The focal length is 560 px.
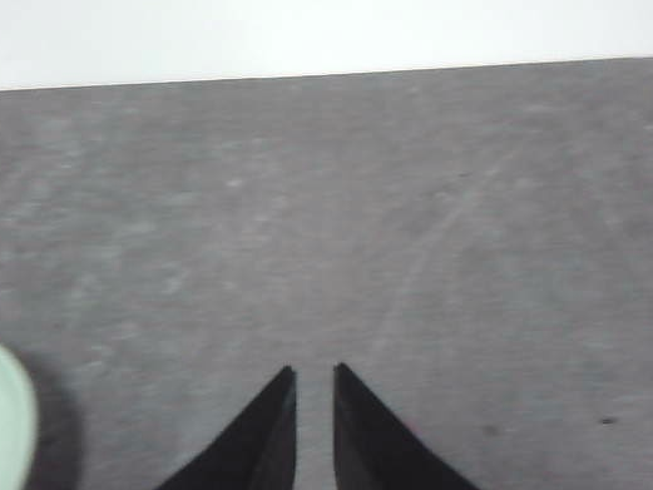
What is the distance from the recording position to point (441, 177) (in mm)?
461

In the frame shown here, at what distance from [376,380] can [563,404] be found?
0.283ft

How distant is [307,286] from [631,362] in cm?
17.6

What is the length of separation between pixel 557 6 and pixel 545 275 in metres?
0.45

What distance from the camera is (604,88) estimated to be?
0.63 meters

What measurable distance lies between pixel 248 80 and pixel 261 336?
0.46 metres

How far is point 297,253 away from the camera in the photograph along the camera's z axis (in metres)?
0.37

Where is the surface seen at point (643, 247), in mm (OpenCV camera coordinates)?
(204, 2, 372)

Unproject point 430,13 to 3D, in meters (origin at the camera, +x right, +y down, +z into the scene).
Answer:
(0.120, -0.267, 0.659)

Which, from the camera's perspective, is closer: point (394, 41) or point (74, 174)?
point (74, 174)

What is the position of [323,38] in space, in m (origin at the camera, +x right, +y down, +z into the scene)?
(-0.003, -0.243, 0.668)

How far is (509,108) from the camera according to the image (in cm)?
58.7

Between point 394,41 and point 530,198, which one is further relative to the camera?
point 394,41

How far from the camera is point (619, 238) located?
1.249 ft

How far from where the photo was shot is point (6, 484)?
0.713ft

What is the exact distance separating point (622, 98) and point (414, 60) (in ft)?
0.76

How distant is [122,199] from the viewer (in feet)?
1.44

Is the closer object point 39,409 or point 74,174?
point 39,409

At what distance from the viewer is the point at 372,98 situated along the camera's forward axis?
62.8 centimetres

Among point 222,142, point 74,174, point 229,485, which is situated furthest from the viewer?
point 222,142

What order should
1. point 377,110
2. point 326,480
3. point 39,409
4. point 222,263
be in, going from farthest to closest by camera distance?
point 377,110 → point 222,263 → point 39,409 → point 326,480

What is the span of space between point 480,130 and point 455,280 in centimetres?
24.3

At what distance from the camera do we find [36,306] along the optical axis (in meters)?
0.33
